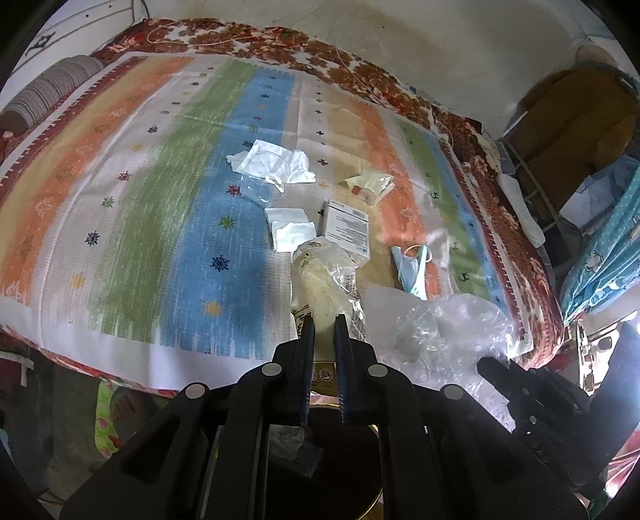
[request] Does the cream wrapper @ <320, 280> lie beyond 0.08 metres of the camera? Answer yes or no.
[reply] yes
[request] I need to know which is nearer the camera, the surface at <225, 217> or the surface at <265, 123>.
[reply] the surface at <225, 217>
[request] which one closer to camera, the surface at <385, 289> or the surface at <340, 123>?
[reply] the surface at <385, 289>
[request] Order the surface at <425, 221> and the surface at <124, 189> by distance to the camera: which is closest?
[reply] the surface at <124, 189>
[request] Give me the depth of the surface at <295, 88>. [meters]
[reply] approx. 0.567 metres
